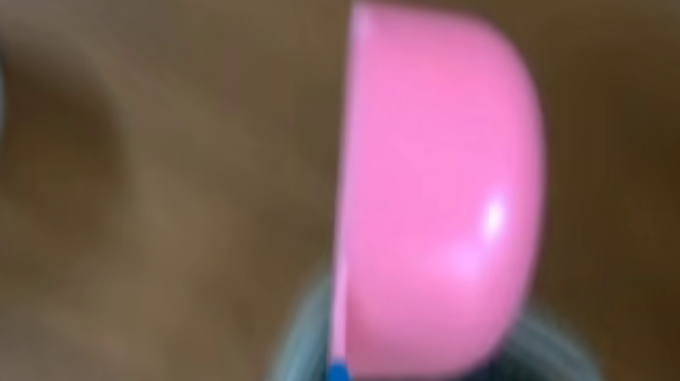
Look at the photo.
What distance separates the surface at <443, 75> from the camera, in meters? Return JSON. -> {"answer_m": 0.117}
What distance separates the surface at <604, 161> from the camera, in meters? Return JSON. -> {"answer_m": 0.463}
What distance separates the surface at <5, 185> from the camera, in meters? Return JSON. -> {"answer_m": 0.341}
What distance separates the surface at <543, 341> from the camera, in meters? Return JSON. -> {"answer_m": 0.333}
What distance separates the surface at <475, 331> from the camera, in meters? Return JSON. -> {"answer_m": 0.113}
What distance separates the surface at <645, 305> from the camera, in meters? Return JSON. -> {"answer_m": 0.444}
